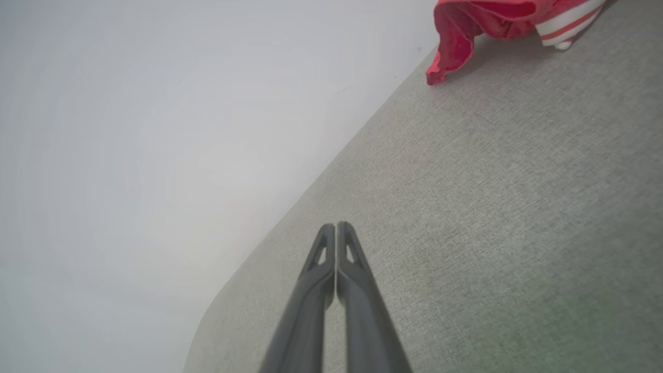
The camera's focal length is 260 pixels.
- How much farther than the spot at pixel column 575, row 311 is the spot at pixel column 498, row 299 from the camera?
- 2.6 centimetres
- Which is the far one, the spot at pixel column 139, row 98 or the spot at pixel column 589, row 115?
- the spot at pixel column 139, row 98
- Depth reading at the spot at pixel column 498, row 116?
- 18.6 centimetres
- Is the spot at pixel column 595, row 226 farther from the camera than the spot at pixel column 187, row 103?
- no
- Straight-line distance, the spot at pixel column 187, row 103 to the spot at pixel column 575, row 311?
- 57.0 centimetres
